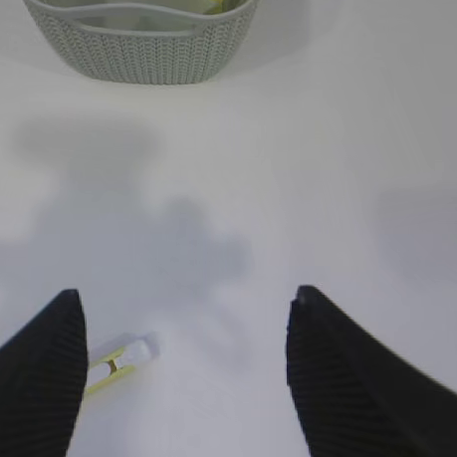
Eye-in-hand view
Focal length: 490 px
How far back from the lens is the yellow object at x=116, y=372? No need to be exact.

approx. 286 millimeters

